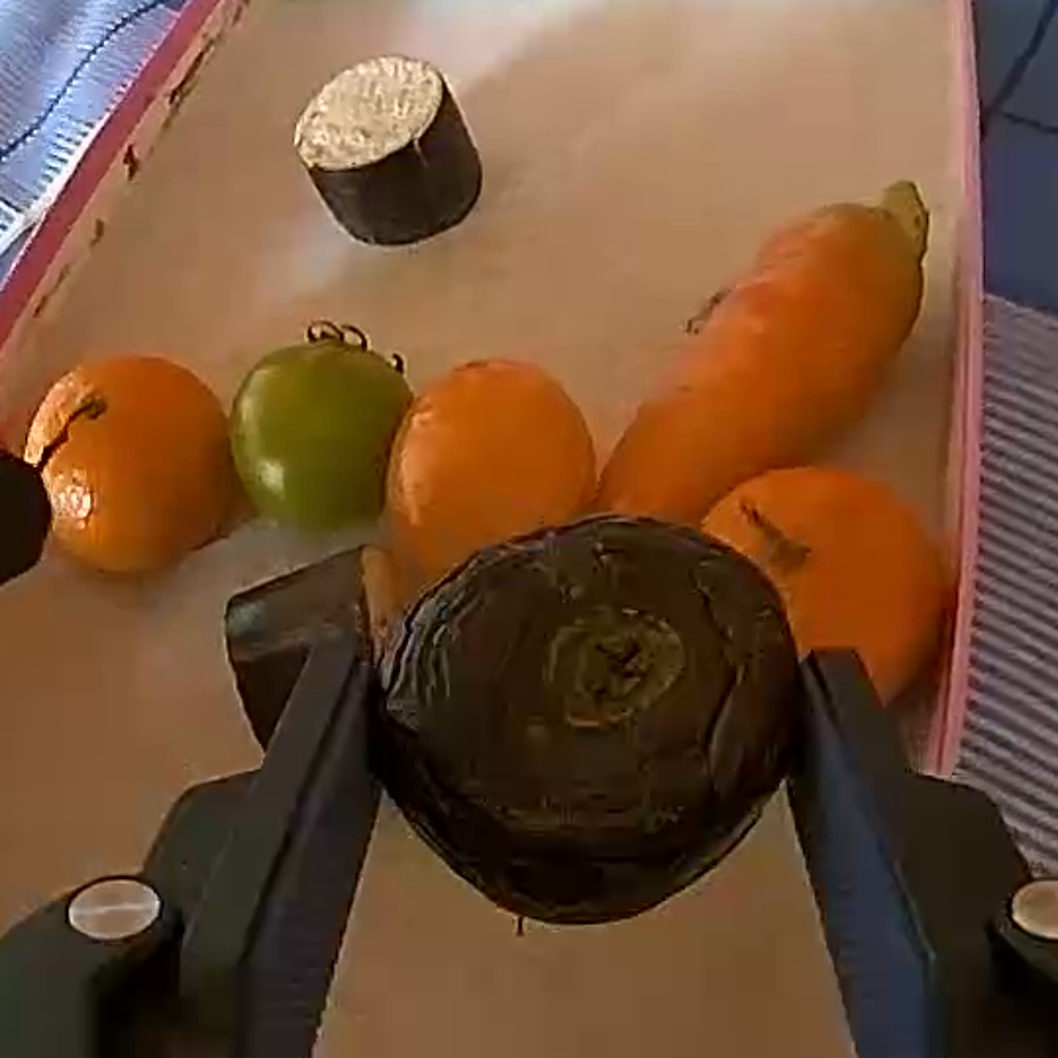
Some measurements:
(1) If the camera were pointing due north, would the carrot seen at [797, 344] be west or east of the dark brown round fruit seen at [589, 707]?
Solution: east
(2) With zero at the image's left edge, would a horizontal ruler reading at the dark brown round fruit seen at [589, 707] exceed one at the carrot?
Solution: no
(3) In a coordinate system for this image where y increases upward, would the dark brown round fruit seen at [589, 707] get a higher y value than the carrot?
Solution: no
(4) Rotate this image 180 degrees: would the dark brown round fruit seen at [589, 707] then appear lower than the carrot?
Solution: no
